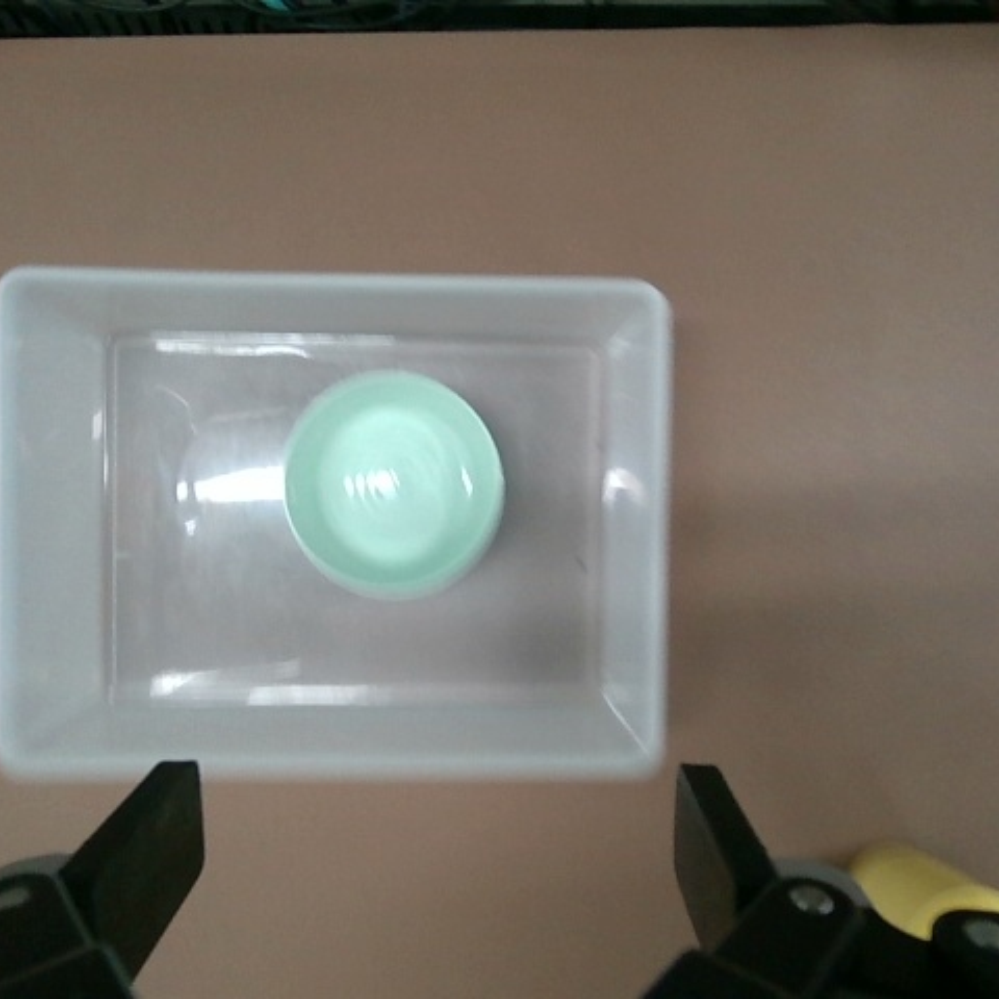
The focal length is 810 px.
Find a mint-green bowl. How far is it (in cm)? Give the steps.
Location: (392, 463)
Edge pixels: (394, 371), (394, 598)
Apparent span = 598 - 371 = 227 px
True span ≈ 13.2 cm
Distance from the camera = focal length × true span / apparent span = 810 × 13.2 / 227 = 47.1 cm
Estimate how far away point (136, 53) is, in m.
0.475
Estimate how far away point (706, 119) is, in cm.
49.3
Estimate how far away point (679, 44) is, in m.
0.491
